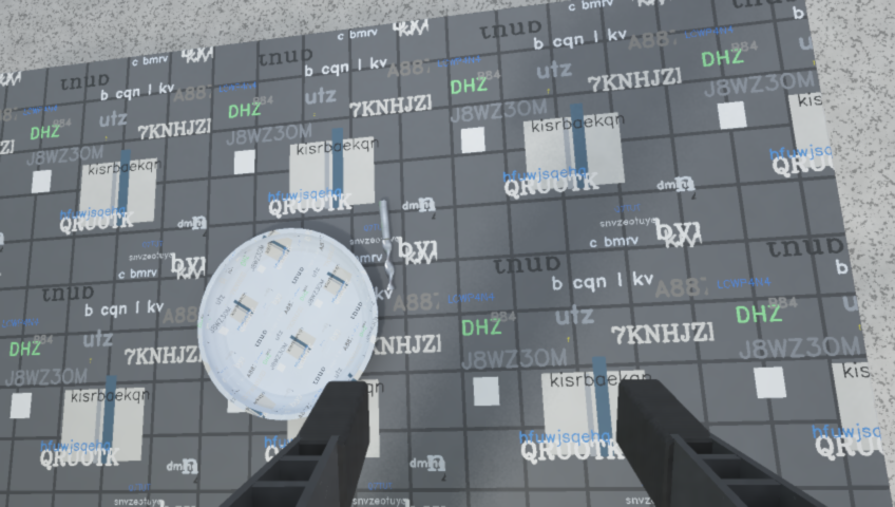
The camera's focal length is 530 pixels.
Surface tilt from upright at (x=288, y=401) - 57 deg
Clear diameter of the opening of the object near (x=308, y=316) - 14 cm
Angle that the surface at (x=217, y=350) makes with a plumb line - 52 deg
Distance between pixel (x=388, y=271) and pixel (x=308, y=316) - 7 cm
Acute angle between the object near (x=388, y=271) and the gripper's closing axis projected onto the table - 84 deg
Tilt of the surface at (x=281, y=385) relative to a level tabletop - 0 deg
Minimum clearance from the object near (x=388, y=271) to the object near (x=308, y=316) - 1 cm
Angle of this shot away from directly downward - 13 deg
